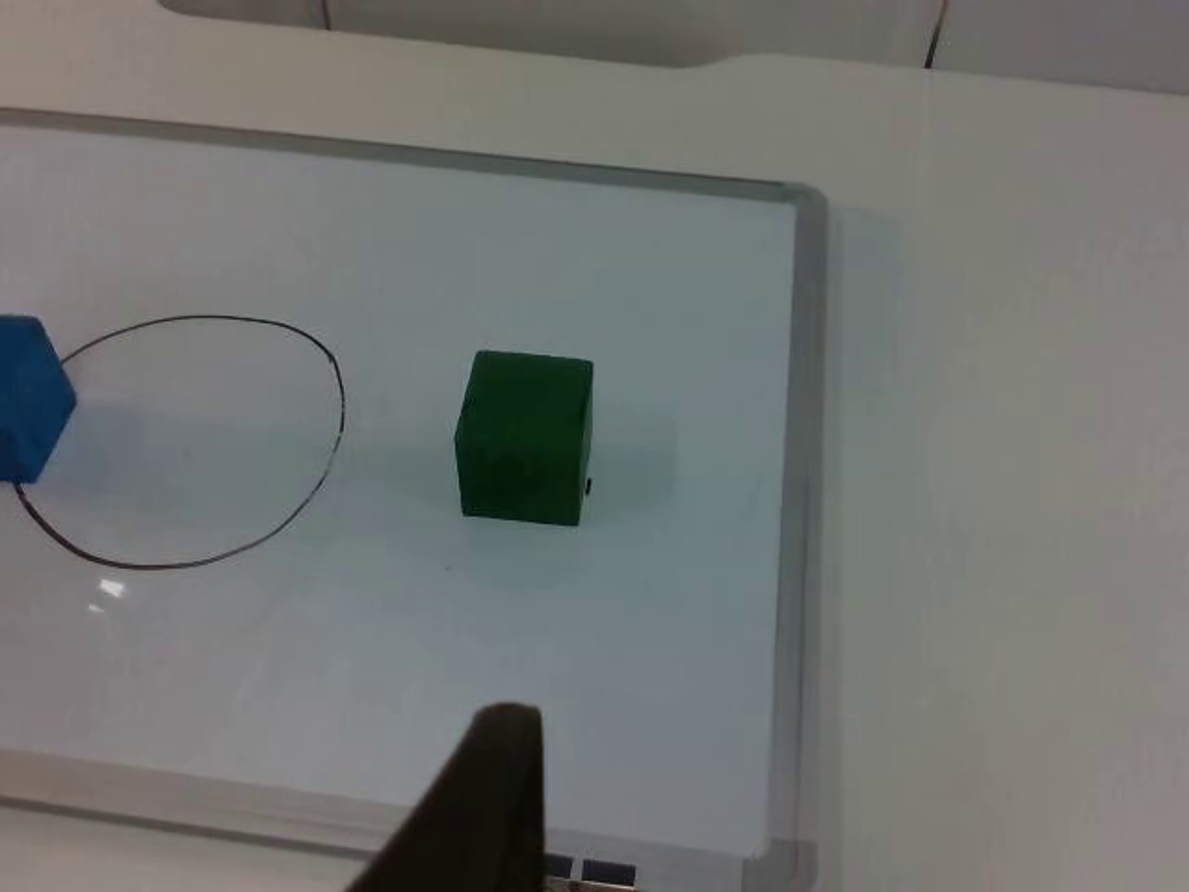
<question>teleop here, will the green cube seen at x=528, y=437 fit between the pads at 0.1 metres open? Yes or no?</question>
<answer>Yes</answer>
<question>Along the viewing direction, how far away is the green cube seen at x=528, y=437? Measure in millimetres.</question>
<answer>Roughly 431 millimetres.</answer>
